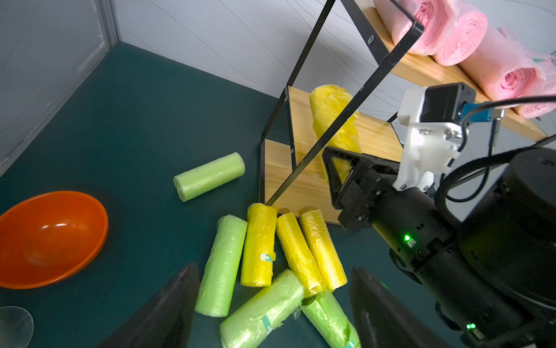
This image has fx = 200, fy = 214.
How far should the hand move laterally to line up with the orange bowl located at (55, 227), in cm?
30.7 cm to the left

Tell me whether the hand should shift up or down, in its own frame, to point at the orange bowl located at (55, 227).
down

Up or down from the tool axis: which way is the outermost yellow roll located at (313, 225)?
down

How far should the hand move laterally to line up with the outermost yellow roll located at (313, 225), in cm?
7.9 cm to the right

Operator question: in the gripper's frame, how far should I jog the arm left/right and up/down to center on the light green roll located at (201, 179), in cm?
14.0 cm to the left, then 9.6 cm down

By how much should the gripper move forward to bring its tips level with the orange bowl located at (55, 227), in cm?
~14.5 cm

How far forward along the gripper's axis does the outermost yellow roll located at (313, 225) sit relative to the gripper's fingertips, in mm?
~247 mm

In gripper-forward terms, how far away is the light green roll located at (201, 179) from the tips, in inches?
~10.2 in

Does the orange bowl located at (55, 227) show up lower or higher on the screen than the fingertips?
higher

